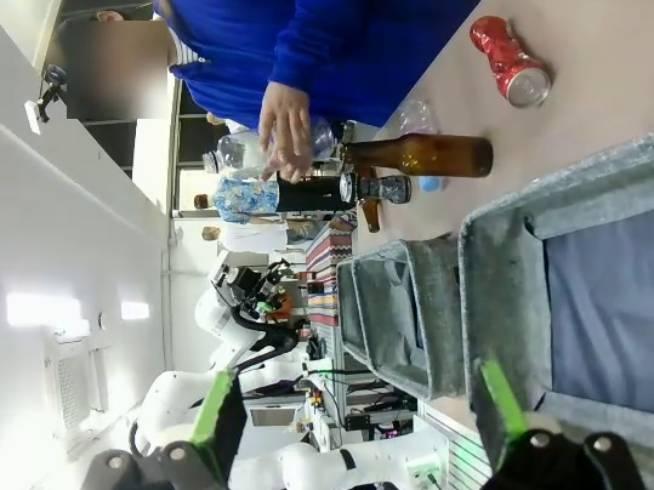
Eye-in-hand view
Work out whether point (339, 463) or the red can seen at (510, 63) is the more distant one.
=> Point (339, 463)
How long would a straight line from the Can basket seen at (502, 278) to point (77, 454) be? (in millimetres)
=> 3154 mm
Estimate the distance between the camera and the Can basket seen at (502, 278). (in millimetres)
=> 444 mm
I'm checking: point (562, 267) further than 200 mm from the camera?
=> Yes
